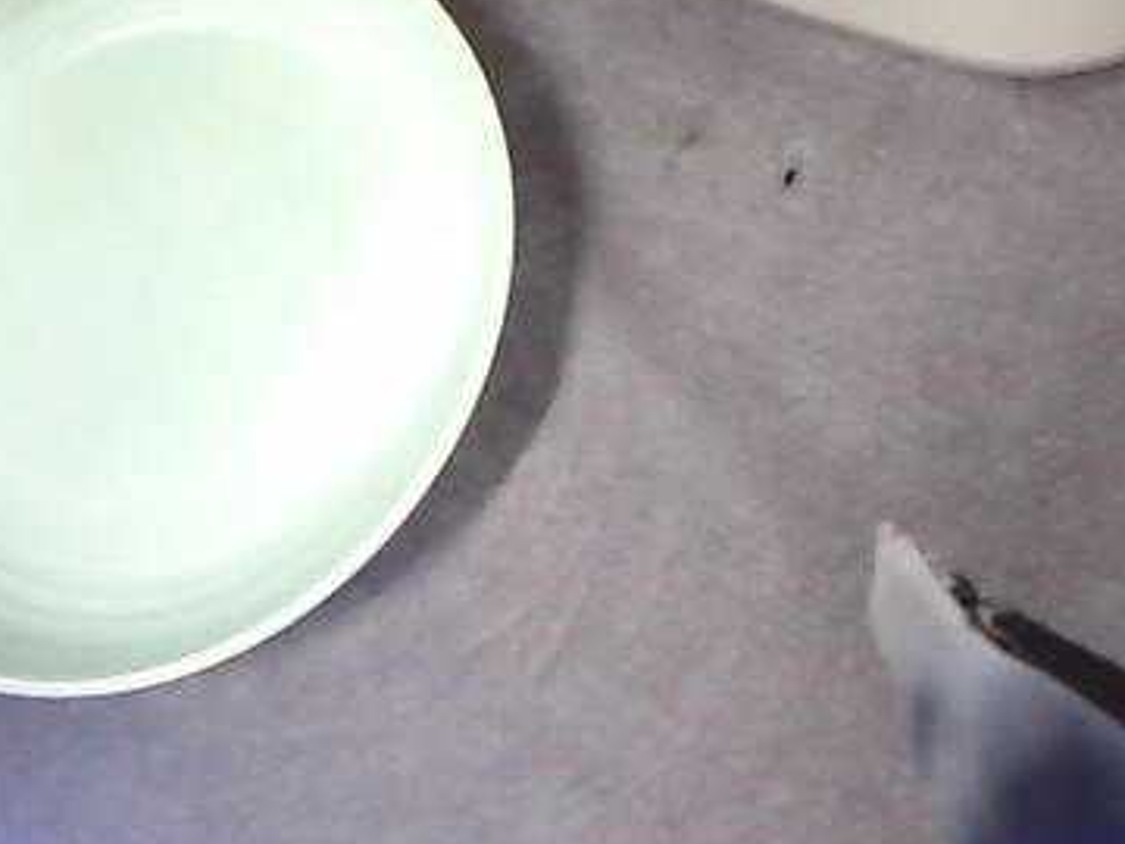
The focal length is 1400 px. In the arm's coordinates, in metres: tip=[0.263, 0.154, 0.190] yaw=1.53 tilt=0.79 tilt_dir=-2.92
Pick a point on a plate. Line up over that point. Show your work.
Plate: pixel (135, 289)
Spot straight below the gripper: (609, 755)
Offset right in the picture ≈ -0.113 m
Offset up in the picture ≈ 0.110 m
Picture right, in the arm's axes = (cos(yaw), sin(yaw)) = (cos(1.53), sin(1.53)) = (0.041, 0.999)
Picture up, in the arm's axes = (-sin(yaw), cos(yaw)) = (-0.999, 0.041)
Move = offset right × picture right + offset up × picture up = -0.113 × (0.041, 0.999) + 0.110 × (-0.999, 0.041) = (-0.115, -0.108) m
Goal = tip + move = (0.263, 0.154) + (-0.115, -0.108) = (0.148, 0.046) m
Distance to move = √((-0.115)² + (-0.108)²) = 0.158 m
Lined up before moving (within 0.02 m)? 0.158 ≥ 0.02, so no
